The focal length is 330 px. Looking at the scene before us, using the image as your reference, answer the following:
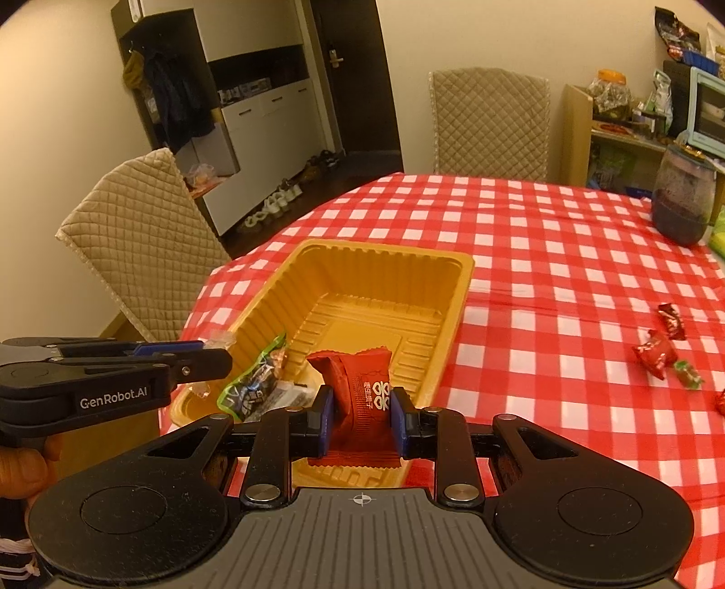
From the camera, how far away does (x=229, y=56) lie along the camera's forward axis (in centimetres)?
172.2

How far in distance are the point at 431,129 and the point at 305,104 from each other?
1872mm

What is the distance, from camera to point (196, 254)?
96.0 cm

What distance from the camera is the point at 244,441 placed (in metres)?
0.086

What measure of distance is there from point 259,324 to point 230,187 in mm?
2112

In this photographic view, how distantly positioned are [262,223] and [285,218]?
0.173 meters

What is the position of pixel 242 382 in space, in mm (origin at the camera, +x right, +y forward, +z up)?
(-115, 309, -67)

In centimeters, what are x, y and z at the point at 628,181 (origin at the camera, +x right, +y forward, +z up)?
(112.1, 101.2, 54.9)

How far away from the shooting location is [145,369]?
123 millimetres

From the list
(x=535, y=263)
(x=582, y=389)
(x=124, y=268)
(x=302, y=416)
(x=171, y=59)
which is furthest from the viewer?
(x=171, y=59)

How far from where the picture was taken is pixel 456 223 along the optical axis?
512mm

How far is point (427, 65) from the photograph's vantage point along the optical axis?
1.100 meters

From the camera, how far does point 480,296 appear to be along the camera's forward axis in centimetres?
39.0

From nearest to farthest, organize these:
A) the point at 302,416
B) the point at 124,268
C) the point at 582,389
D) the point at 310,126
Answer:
the point at 302,416, the point at 582,389, the point at 124,268, the point at 310,126

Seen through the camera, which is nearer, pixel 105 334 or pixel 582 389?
pixel 582 389

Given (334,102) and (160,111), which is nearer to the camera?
(160,111)

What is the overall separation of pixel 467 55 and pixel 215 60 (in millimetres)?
1670

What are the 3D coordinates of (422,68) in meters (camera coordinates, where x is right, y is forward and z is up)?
(0.252, 1.121, 1.009)

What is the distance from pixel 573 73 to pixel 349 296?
1.303 metres

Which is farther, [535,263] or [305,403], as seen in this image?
[535,263]

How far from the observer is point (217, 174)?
6.927 feet

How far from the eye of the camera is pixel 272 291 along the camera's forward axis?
37.0cm

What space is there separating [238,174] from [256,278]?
2.015 m
